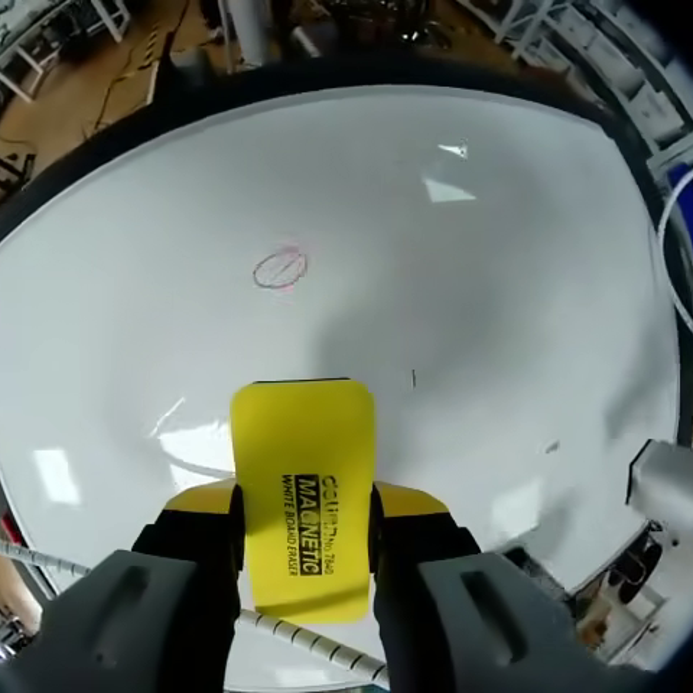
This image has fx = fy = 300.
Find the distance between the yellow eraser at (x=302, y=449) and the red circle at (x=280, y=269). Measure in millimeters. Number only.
124
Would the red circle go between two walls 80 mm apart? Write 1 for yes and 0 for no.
1
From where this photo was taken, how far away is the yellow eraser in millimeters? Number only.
94
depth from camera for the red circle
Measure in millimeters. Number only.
185
